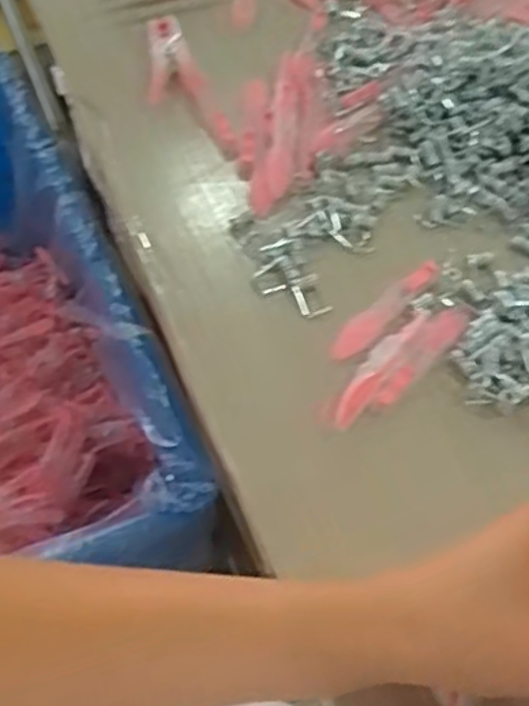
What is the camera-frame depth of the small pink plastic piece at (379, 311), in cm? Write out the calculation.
Edges: (433, 261), (334, 359)
Physical size across the line of sight ≈ 7.0 cm
Size in pixels = sqrt((433 - 334)^2 + (359 - 261)^2) = 139 px
Focal length ≈ 820 px
Depth = focal length * physical size / size in pixels = 820 * 7.0 / 139 = 41.3 cm
